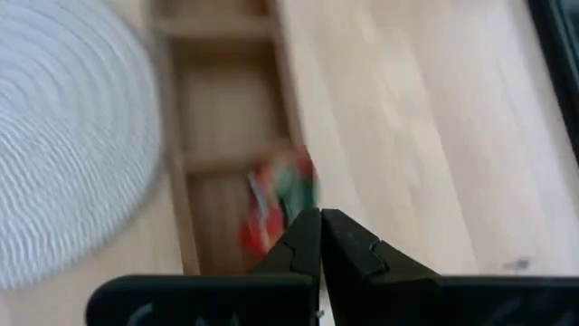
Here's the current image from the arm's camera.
The spot at (82,158) has a depth from the camera of 17.9 centimetres.
For the spot at (535,38) versus the spot at (324,80), the deeper object is the spot at (535,38).
The spot at (253,75) lies at roughly 21.4 centimetres from the camera.
The depth of the spot at (185,224) is 19.4 centimetres.
